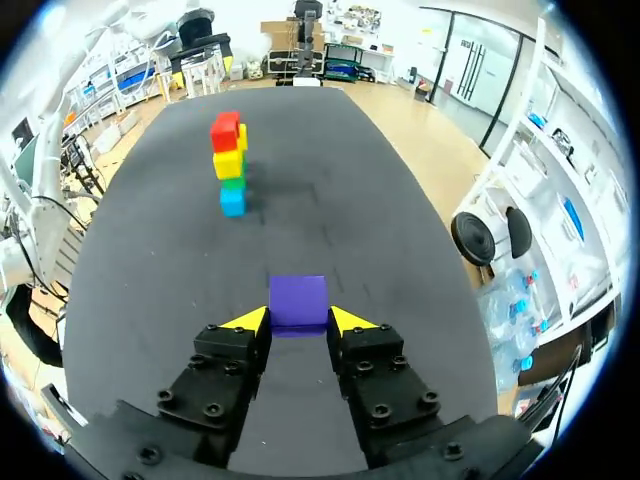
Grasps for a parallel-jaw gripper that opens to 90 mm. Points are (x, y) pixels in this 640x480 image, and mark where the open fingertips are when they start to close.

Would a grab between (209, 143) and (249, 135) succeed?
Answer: Yes

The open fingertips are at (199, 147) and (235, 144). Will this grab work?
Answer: No

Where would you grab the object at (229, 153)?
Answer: [[210, 144], [247, 140]]

